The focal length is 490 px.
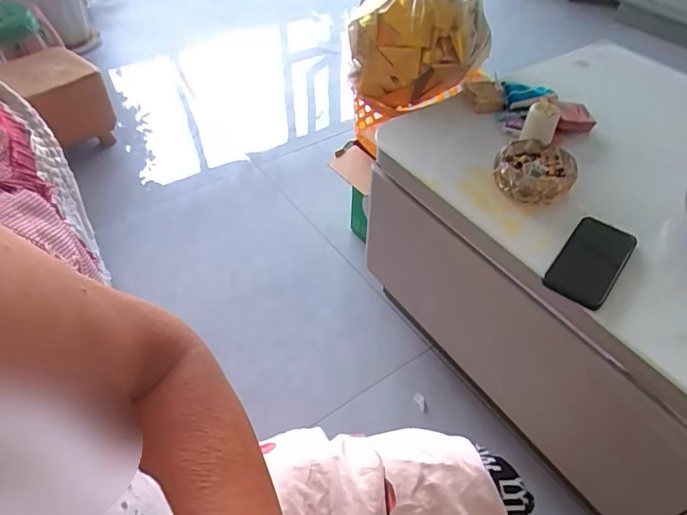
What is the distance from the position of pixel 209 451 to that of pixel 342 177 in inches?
39.40

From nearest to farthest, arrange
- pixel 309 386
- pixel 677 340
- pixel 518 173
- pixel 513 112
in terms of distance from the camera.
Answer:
pixel 677 340 < pixel 518 173 < pixel 513 112 < pixel 309 386

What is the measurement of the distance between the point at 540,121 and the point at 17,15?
6.416 feet

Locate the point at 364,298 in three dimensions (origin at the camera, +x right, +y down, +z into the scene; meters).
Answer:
(0.050, 0.099, 1.166)

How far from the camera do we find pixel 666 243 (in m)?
0.76

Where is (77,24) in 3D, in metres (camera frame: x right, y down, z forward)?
(-1.183, -1.041, 2.163)

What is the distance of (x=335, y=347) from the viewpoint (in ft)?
3.61

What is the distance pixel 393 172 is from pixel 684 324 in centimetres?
50.4

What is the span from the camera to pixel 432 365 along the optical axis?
1031mm

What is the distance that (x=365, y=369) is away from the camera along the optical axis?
1.05 m

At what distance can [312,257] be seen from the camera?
4.245 feet

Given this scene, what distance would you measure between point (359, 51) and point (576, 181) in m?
0.52

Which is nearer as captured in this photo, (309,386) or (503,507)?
(503,507)

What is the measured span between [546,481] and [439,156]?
652mm

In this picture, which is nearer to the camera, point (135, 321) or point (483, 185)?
point (135, 321)

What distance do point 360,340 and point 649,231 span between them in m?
0.60

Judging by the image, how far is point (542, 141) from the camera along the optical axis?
780 mm

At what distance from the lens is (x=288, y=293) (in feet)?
4.15

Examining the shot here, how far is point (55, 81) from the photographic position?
1618mm

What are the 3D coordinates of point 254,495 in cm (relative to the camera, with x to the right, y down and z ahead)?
(-4.5, 12.0, 24.5)

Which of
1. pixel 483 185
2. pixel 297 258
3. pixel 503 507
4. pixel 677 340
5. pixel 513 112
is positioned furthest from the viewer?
pixel 297 258

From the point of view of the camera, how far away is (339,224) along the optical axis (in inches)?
52.11

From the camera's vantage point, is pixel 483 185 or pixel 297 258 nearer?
pixel 483 185
